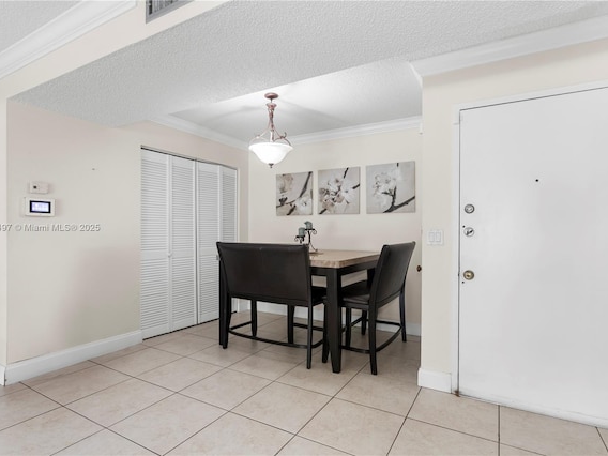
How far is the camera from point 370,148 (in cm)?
389

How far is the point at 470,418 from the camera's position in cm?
196

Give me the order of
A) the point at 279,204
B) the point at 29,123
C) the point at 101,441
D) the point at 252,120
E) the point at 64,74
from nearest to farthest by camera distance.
the point at 101,441
the point at 64,74
the point at 29,123
the point at 252,120
the point at 279,204

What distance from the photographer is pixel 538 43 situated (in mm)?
1957

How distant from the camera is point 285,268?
2.73 metres

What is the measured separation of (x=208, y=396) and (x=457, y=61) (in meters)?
2.79

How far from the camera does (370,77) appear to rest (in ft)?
8.59

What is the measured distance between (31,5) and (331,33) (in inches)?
67.9

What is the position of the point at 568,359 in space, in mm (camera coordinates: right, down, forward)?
(1538, 761, 1921)

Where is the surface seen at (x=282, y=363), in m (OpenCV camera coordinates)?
(-0.19, 1.15, 2.83)

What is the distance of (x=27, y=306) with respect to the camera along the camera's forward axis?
2548mm

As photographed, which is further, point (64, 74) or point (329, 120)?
point (329, 120)

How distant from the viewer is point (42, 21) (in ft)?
6.70

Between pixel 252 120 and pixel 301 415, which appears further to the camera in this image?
pixel 252 120

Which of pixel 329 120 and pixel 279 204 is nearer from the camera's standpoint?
pixel 329 120

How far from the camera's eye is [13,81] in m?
2.43

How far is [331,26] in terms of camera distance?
1560 mm

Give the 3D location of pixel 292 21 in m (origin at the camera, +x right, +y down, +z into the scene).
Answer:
(-0.05, -0.95, 1.52)

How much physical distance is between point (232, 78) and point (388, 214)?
91.6 inches

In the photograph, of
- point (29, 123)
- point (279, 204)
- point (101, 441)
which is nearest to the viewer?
point (101, 441)

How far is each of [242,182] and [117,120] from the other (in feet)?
6.38

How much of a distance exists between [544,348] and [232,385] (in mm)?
2043

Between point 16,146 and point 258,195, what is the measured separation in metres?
2.69
